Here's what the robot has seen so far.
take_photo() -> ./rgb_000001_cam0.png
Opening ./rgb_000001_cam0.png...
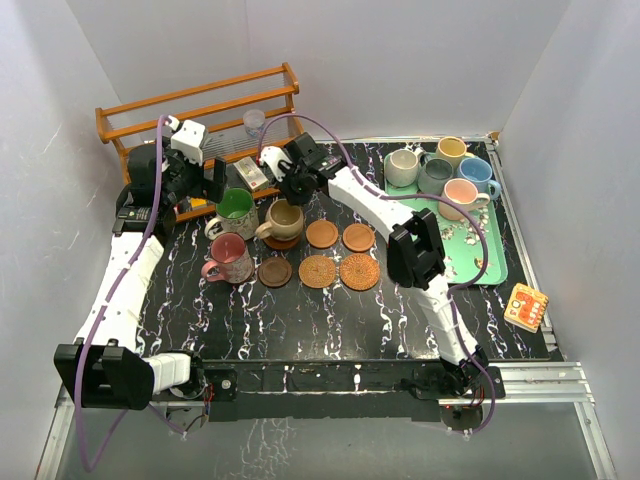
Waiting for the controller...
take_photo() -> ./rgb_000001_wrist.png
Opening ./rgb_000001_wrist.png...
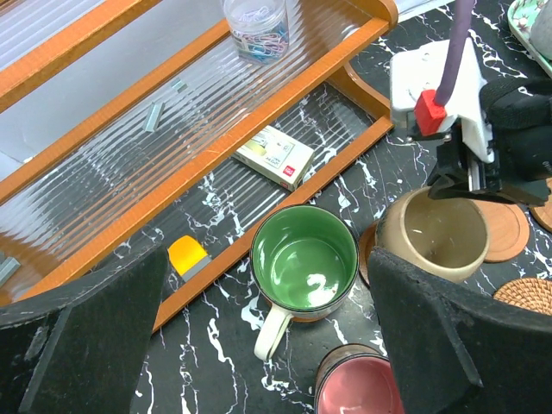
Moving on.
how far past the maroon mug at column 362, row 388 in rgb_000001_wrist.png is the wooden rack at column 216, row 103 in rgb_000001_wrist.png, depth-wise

7.4 cm.

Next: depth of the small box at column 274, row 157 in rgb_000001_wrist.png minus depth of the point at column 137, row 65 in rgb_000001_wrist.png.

9.5 cm.

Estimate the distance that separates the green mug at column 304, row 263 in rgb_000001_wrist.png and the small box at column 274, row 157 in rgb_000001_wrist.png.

14.2 cm.

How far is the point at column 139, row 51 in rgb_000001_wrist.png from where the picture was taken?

33.5 cm.

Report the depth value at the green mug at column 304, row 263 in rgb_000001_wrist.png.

40.9 cm.

